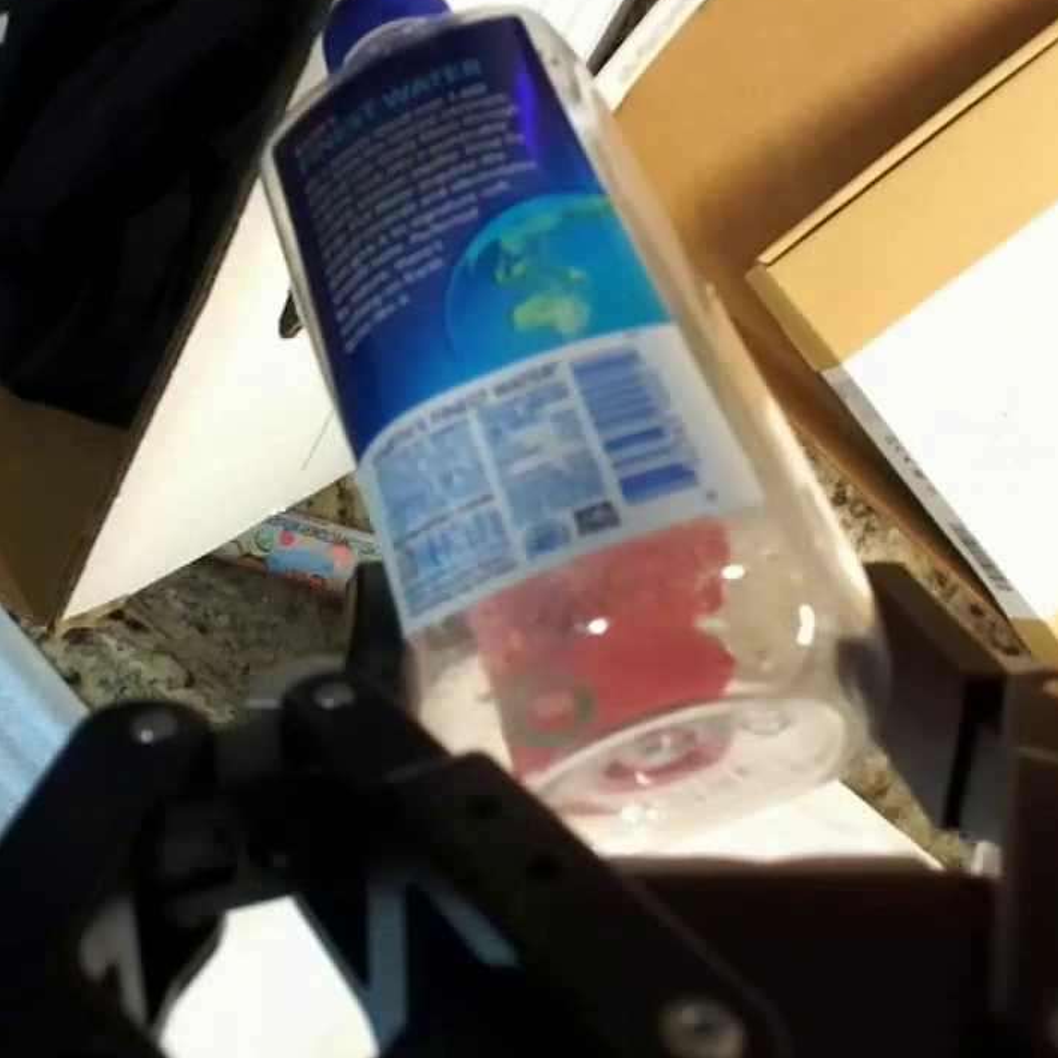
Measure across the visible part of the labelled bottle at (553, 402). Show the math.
Actual size ≈ 5.8 cm
Edges: (367, 498), (724, 315)
Apparent size = √((724 − 367)² + (498 − 315)²) = 401 px
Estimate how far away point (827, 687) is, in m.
0.139
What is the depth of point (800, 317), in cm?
43.7
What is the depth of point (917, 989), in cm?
8.4
